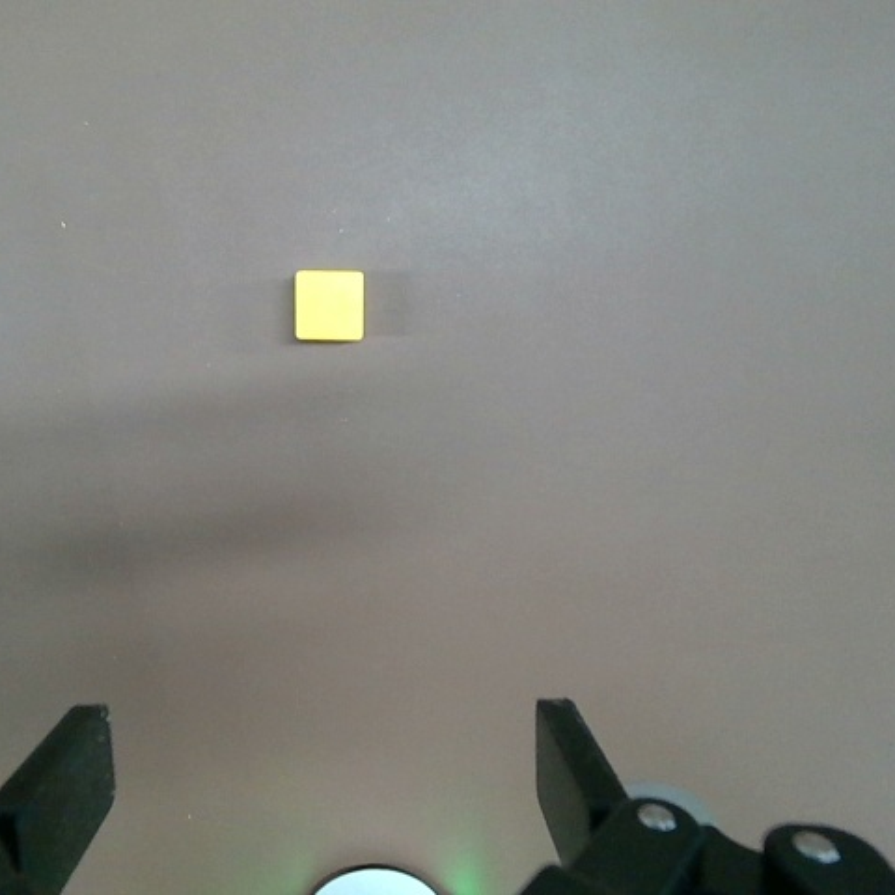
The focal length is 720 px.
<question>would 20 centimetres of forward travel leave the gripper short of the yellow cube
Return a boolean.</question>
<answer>True</answer>
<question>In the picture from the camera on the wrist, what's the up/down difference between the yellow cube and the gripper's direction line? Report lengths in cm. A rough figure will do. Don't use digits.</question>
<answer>Thirteen centimetres up</answer>
